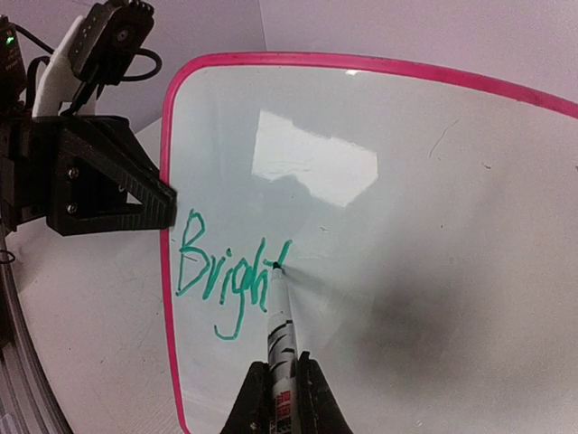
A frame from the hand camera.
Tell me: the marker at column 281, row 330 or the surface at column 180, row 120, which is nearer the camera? the marker at column 281, row 330
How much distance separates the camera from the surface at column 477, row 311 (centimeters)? approximately 10.7 cm
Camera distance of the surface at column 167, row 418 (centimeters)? approximately 24.5 cm
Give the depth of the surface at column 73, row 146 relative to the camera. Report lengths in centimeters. approximately 13.4 cm
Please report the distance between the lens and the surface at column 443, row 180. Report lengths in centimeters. approximately 10.2 cm
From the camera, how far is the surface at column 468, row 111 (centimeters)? approximately 9.2 cm
